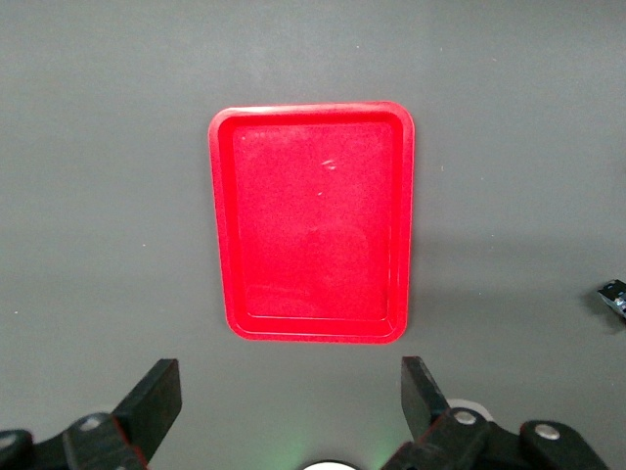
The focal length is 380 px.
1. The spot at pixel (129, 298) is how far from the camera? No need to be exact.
Roughly 606 mm.
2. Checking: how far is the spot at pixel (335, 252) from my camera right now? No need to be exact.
The camera is 545 mm from the spot at pixel (335, 252).
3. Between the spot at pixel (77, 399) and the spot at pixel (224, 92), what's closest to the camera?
The spot at pixel (224, 92) is closer.
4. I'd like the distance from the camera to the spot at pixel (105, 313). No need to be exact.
Looks like 619 mm.
